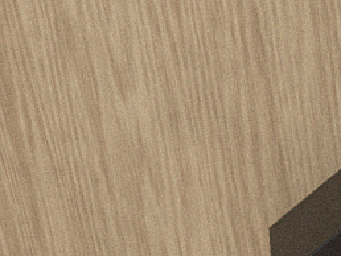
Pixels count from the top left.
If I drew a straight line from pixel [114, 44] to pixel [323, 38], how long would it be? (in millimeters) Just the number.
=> 100
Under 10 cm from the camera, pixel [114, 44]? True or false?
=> false
